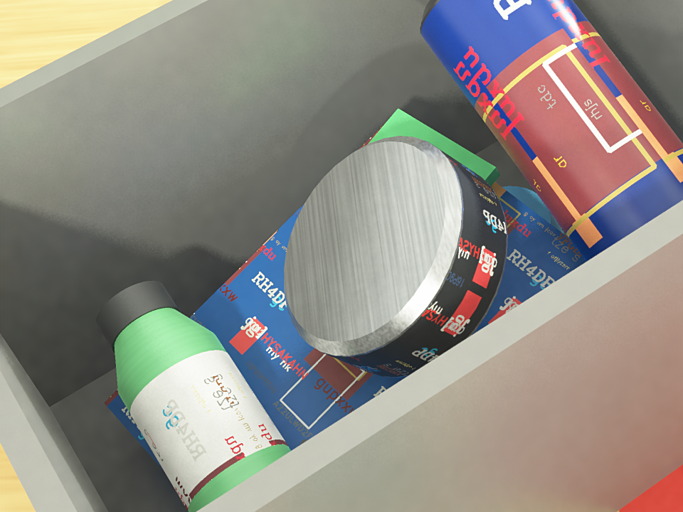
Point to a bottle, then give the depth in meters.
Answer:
(186, 396), 0.415 meters

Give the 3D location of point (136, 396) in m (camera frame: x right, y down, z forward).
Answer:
(-0.075, 0.052, 0.423)

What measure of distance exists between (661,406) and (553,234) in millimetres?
80

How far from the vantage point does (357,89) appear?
0.510 meters

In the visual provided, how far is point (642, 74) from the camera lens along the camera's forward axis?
1.602 feet

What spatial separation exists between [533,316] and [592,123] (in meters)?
0.107

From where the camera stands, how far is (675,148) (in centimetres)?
40.7

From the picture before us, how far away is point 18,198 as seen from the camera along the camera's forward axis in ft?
1.450

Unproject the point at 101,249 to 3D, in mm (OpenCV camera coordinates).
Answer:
(-101, -3, 484)

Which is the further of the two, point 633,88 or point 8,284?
point 8,284

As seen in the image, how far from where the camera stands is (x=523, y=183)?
0.574m

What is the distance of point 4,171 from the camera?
43.0 cm

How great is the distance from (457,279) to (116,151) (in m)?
0.152

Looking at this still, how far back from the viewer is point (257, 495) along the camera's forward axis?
303 mm

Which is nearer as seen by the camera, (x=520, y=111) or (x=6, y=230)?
(x=520, y=111)

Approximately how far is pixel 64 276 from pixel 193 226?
0.198ft

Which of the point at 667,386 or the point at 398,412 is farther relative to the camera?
the point at 667,386

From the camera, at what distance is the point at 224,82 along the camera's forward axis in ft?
1.519
